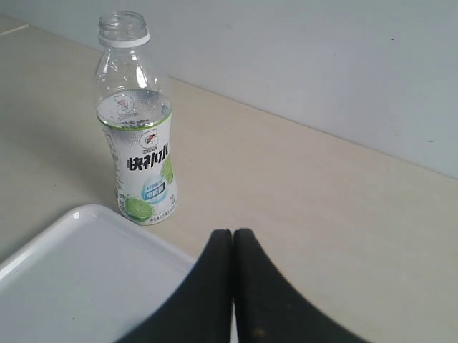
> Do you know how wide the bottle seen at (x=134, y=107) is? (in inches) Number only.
2
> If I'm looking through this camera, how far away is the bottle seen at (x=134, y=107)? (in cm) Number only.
28
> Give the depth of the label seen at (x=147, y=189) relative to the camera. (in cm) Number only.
36
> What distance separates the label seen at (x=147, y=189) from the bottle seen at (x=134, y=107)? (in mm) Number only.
103
